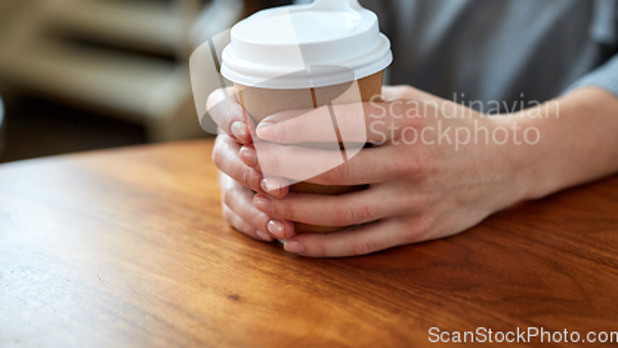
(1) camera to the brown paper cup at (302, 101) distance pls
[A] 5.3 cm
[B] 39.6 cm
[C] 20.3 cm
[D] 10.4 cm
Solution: B
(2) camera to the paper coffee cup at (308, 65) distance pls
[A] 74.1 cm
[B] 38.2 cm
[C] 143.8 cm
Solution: B
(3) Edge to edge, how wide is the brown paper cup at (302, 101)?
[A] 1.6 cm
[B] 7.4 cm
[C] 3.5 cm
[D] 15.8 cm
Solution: B
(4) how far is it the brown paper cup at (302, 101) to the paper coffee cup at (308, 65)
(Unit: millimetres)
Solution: 22 mm
